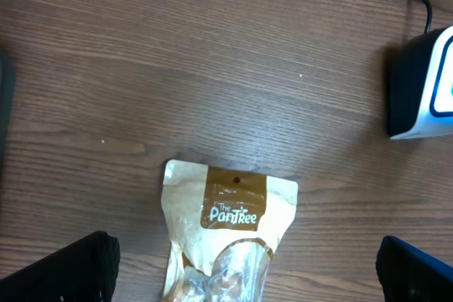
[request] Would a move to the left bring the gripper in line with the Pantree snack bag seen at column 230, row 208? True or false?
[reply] True
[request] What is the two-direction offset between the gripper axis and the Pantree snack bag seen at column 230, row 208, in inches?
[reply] Left 0.6 inches, down 4.2 inches
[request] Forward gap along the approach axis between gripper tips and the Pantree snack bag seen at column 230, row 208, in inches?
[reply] 6.3 inches
